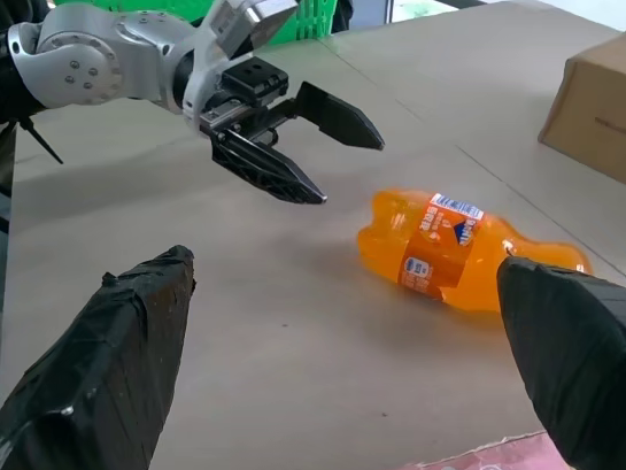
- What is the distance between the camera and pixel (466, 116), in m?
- 0.465 m
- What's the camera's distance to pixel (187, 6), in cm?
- 55.1 cm
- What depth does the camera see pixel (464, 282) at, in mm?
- 259 mm
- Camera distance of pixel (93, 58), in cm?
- 29.5 cm
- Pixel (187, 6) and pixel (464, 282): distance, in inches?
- 19.3 in
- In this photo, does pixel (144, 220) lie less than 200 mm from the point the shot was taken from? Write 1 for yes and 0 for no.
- 0
